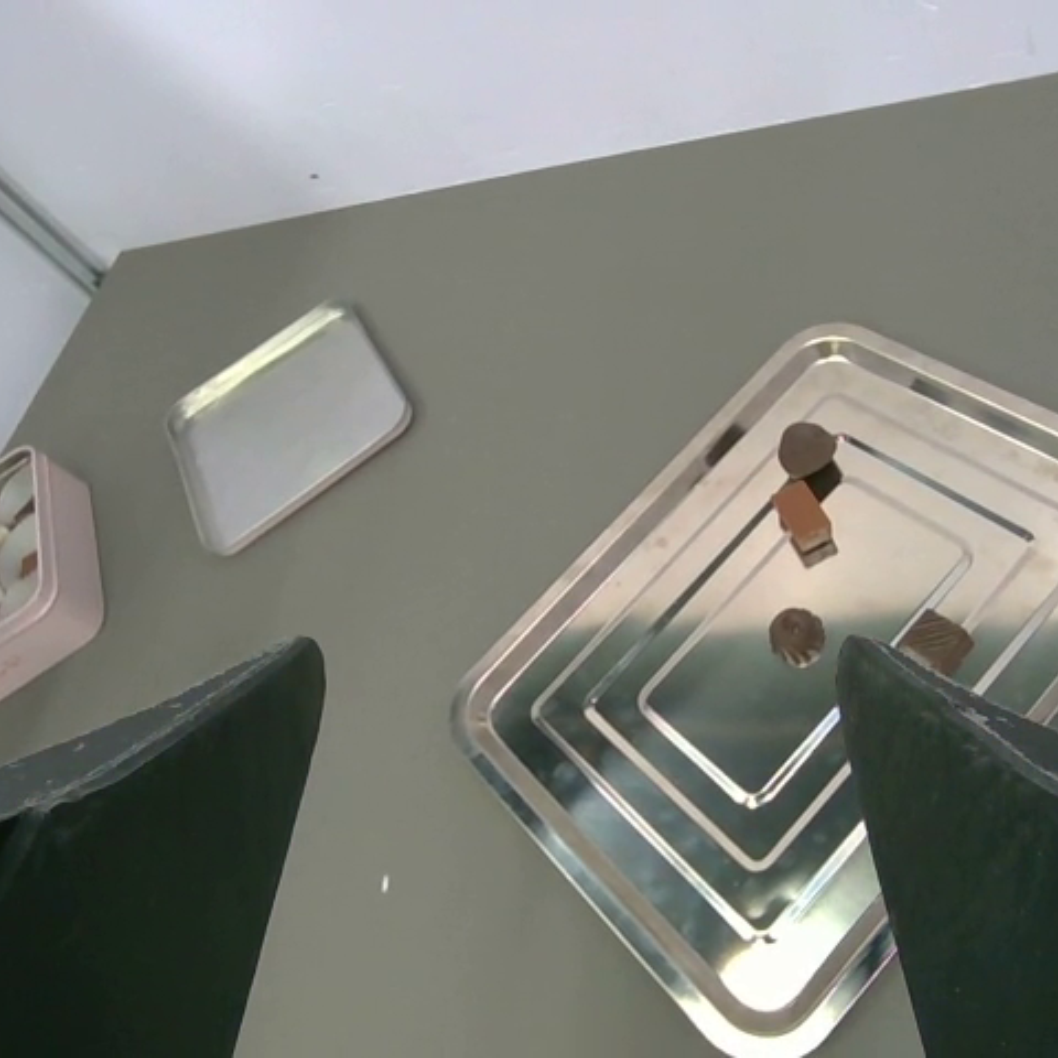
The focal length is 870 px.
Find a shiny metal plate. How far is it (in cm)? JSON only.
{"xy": [666, 754], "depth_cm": 44.6}
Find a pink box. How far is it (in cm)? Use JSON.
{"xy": [62, 616], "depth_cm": 61.5}
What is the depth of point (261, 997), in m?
0.454
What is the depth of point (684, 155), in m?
0.691
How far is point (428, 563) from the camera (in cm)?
56.5
